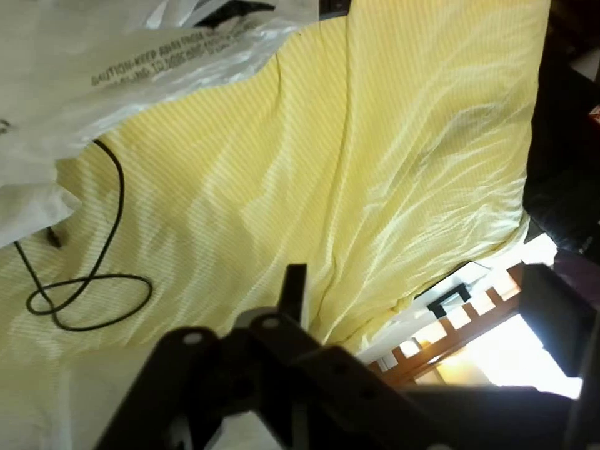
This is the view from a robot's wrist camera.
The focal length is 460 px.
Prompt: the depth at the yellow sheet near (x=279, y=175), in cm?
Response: 65.1 centimeters

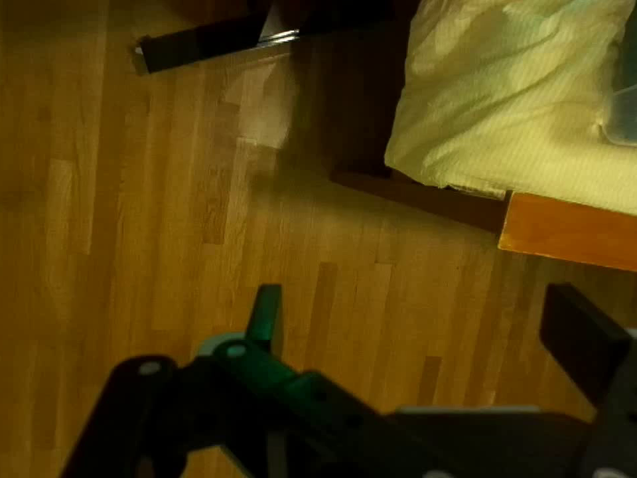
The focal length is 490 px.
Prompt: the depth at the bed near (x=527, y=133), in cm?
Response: 64.0 centimeters

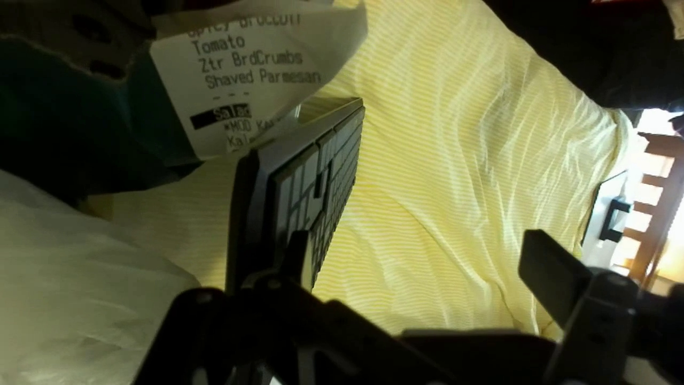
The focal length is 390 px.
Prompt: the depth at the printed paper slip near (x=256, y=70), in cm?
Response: 14.0 centimeters

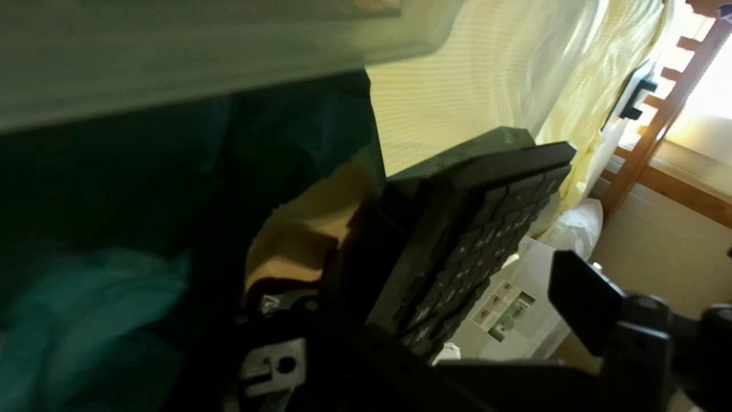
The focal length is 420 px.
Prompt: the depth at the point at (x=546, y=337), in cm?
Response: 106.9 centimeters

